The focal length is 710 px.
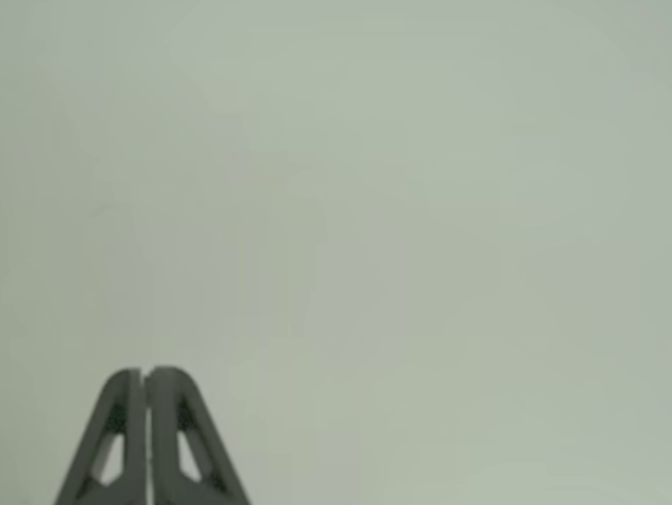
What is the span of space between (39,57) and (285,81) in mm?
217

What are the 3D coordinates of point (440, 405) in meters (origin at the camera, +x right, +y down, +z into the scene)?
(0.109, 0.165, 0.794)

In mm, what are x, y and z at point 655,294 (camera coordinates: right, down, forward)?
(300, 45, 782)

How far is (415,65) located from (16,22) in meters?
0.346

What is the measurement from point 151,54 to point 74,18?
72mm

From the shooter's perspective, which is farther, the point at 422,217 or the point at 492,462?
the point at 492,462

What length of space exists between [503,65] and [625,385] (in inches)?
14.30

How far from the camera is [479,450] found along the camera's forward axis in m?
0.824

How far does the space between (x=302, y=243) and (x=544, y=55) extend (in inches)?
10.01

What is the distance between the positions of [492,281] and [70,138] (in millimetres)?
428

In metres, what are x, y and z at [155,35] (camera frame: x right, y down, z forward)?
(-0.153, -0.188, 0.612)

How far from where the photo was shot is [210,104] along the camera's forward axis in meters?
0.642

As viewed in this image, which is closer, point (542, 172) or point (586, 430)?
point (542, 172)

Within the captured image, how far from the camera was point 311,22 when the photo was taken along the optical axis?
2.080 ft

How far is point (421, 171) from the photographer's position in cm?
69.9

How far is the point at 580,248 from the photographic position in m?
0.751

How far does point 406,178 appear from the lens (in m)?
0.699

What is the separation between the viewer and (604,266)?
2.504 feet

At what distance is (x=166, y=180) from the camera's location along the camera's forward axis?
0.657 meters

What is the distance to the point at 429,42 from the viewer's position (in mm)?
660
